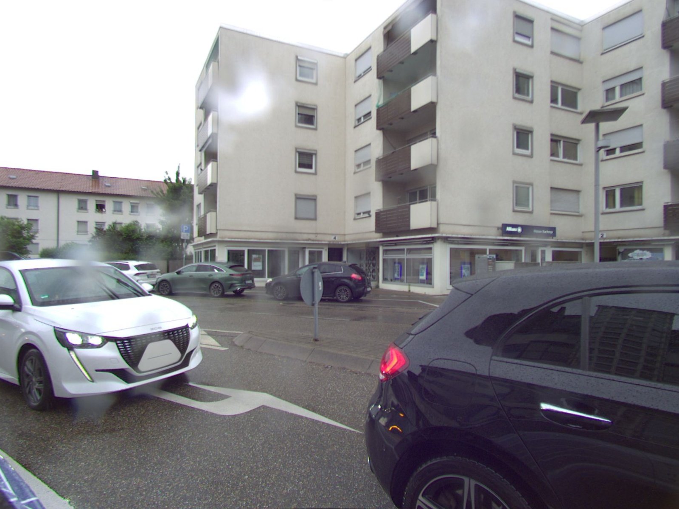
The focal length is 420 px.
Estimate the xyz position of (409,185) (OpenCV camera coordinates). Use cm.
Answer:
(386, -371, 2351)

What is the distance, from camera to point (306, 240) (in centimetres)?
2585

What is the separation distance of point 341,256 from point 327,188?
19.7ft

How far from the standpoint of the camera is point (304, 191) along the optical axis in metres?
25.8

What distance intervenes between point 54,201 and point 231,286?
143ft

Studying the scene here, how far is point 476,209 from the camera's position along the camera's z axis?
19910 millimetres

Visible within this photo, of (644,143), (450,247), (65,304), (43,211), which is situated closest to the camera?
(65,304)

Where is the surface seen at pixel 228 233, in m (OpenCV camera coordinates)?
(-6.26, -1.17, 23.67)

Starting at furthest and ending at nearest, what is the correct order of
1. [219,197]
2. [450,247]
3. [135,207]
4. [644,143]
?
1. [135,207]
2. [644,143]
3. [219,197]
4. [450,247]

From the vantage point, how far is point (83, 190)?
50.7 meters

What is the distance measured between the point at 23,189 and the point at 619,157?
55836 millimetres

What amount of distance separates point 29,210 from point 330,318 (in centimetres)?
5127

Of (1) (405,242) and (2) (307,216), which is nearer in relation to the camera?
(1) (405,242)

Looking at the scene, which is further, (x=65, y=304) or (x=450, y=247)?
(x=450, y=247)

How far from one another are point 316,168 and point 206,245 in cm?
832

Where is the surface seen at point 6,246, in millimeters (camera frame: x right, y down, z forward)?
(-25302, -580, 31615)

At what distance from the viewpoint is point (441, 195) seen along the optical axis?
62.2ft

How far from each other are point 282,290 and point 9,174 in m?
50.8

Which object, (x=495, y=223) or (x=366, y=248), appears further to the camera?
(x=366, y=248)

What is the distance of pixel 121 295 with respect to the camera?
4679mm

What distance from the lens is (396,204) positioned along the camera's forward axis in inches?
926

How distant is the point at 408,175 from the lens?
21.6 m

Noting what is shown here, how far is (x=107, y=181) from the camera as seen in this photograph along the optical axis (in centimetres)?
5509
